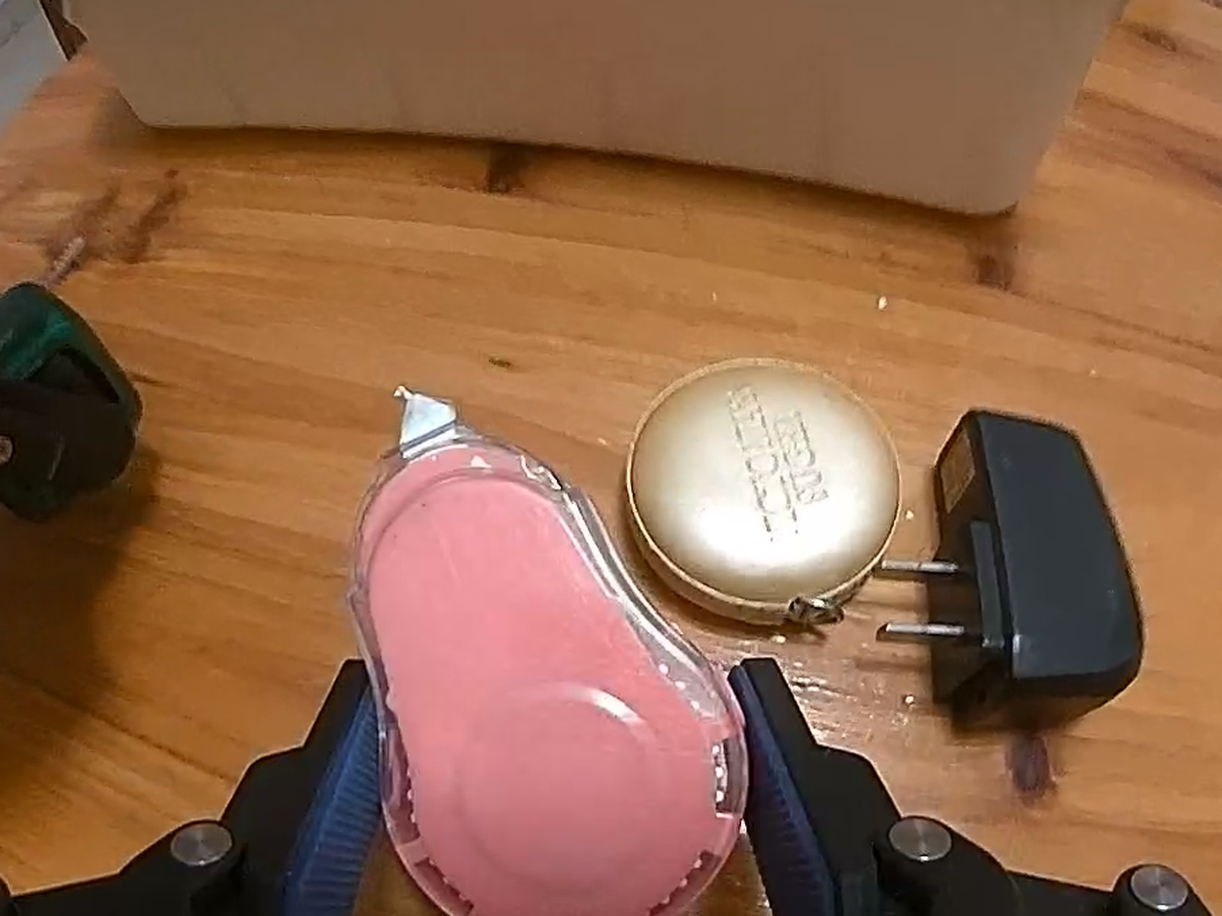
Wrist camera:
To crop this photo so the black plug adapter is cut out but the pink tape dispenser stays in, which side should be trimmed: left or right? right
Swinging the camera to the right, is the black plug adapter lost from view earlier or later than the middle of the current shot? later
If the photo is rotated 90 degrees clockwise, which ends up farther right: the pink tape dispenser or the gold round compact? the gold round compact
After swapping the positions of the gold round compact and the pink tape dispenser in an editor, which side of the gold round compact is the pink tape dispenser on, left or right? right
